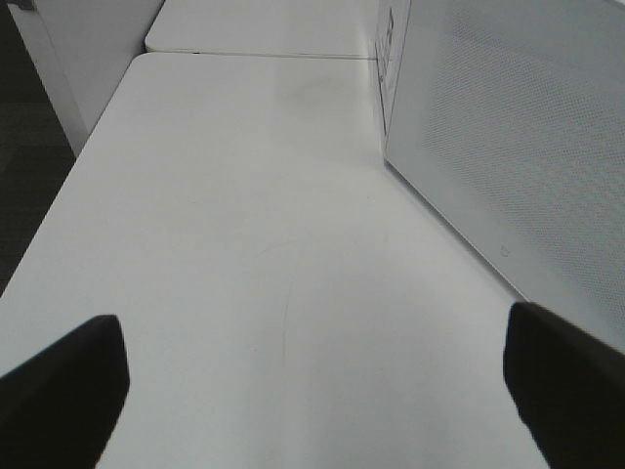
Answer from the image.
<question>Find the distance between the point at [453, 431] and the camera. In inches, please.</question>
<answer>Close to 13.8 inches.</answer>
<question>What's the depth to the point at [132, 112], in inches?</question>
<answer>Depth: 23.8 inches.</answer>
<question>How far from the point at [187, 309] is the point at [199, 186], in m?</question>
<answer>Somewhere around 0.152 metres.</answer>
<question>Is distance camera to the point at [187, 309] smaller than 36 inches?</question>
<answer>yes</answer>
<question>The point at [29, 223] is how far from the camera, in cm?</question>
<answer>The depth is 146.1 centimetres.</answer>
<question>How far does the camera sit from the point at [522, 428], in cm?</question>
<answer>It's about 35.2 centimetres away.</answer>
